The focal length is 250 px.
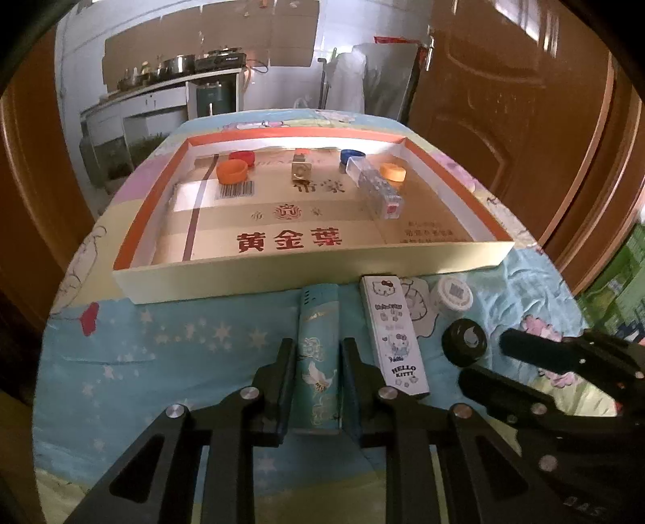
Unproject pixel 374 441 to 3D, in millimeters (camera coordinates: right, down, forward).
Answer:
(18, 52, 67)

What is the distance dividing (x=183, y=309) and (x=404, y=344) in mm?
129

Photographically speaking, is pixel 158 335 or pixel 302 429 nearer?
pixel 302 429

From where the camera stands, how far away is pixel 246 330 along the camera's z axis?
0.130 metres

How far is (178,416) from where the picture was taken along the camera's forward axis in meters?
0.062

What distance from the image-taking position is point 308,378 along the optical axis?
0.111m

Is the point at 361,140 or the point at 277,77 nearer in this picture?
the point at 361,140

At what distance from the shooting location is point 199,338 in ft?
0.402

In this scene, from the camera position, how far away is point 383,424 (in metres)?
0.068

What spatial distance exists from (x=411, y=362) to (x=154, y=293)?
0.494 feet

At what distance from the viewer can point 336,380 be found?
0.366 feet

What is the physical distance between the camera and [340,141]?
11.41 inches

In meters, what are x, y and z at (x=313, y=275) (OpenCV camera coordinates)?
(-0.004, -0.003, 0.144)

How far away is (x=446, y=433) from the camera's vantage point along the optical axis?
61mm

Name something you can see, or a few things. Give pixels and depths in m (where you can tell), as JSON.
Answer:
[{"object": "white Hello Kitty box", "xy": [393, 334], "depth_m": 0.127}, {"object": "gold cube", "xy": [301, 169], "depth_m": 0.211}, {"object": "white round lid", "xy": [451, 296], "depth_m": 0.145}, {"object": "blue cap", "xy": [350, 153]}, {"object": "clear box", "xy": [374, 187]}, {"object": "shallow cardboard tray", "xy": [306, 274], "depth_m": 0.141}]

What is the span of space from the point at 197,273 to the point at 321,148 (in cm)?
25.1

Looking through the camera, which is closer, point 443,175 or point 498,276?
point 498,276

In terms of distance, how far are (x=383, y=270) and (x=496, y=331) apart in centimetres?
9.8
